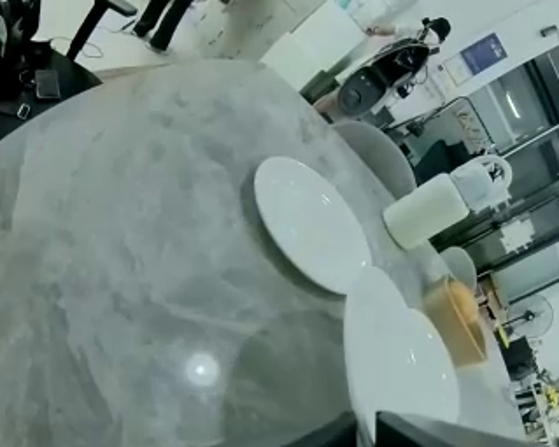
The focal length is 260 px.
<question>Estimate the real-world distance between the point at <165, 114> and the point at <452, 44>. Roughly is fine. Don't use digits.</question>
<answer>three hundred fourteen centimetres</answer>
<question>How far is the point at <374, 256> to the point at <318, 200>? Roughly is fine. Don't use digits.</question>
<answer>eleven centimetres</answer>
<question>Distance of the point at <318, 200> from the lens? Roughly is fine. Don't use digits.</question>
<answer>twenty-eight centimetres</answer>
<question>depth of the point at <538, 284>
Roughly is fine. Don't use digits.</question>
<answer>two hundred seventy-five centimetres</answer>
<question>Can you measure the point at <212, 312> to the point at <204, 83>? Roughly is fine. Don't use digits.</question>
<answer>twenty-four centimetres</answer>
